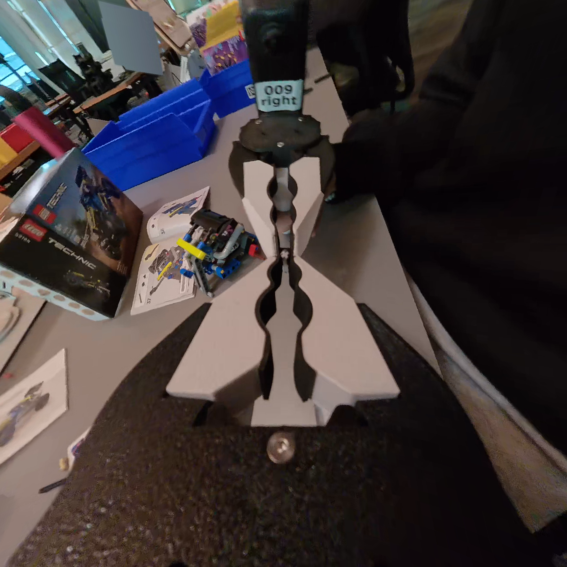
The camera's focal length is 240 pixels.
Prompt: Tell me the distance from the viewpoint to the spot at (35, 477).
Response: I'd say 24.2 cm.

Prompt: Tell me the distance from the viewpoint to the spot at (405, 25).
Response: I'd say 86.1 cm.

Prompt: Tell me the distance from the viewpoint to the spot at (288, 410).
Response: I'd say 19.6 cm.

Prompt: Tell me the distance from the viewpoint to the spot at (550, 523).
Response: I'd say 18.4 cm.

